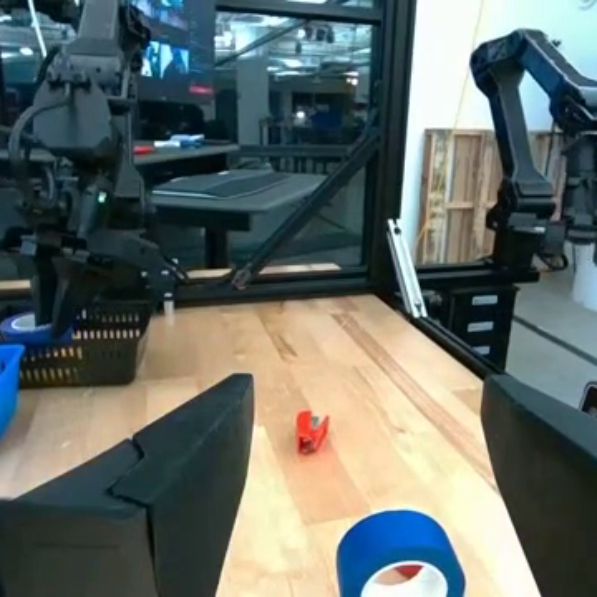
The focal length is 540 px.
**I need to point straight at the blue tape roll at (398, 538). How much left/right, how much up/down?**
3.0 centimeters right, then 14.4 centimeters down

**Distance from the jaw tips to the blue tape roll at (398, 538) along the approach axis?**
11.2 centimeters

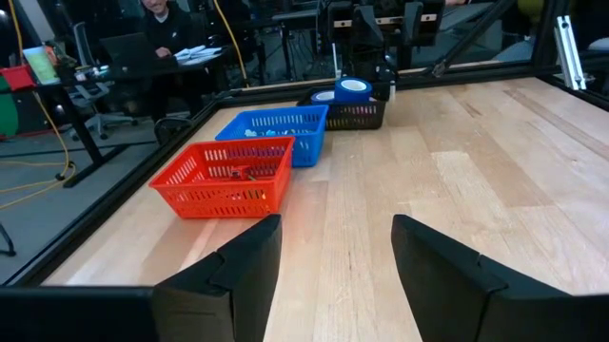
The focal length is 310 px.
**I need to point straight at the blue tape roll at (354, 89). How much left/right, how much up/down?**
6.8 centimeters right, then 1.2 centimeters up

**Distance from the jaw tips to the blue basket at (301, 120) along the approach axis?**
41.4 centimeters

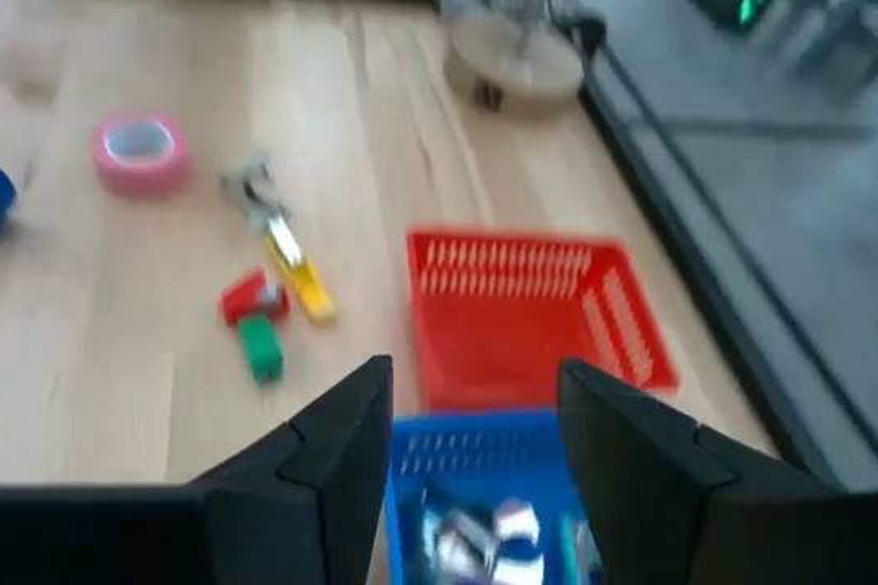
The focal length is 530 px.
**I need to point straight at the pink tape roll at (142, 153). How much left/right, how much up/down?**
21.7 centimeters left, then 1.6 centimeters up

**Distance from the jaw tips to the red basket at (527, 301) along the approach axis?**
26.3 centimeters

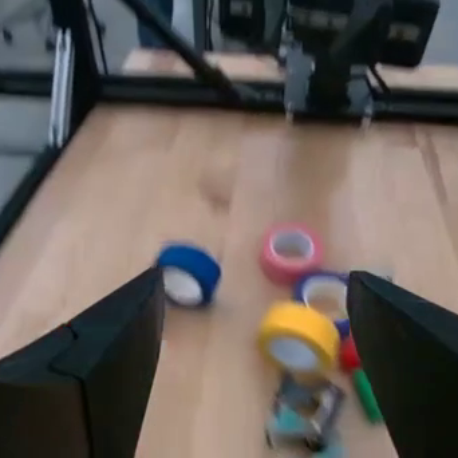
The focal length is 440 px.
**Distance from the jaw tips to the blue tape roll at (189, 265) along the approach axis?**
22.8 centimeters

